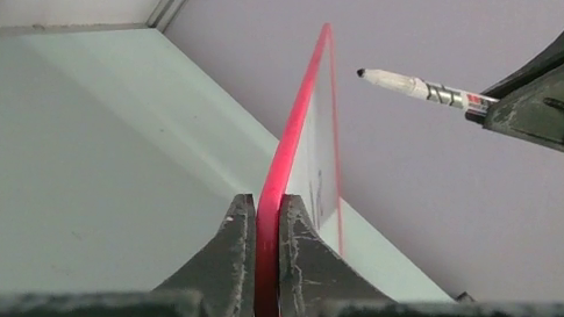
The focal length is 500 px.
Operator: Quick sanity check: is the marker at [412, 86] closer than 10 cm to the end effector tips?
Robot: nope
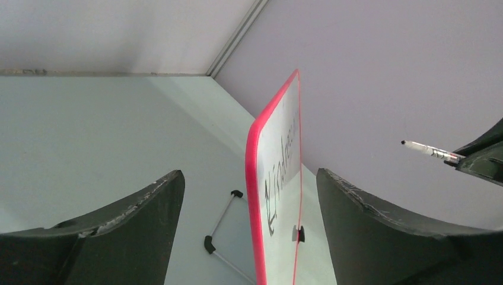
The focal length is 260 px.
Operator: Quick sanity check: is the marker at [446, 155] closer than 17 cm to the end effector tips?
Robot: nope
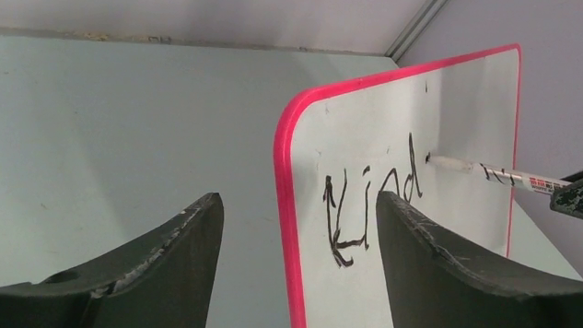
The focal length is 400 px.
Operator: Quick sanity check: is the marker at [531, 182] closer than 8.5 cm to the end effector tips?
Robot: nope
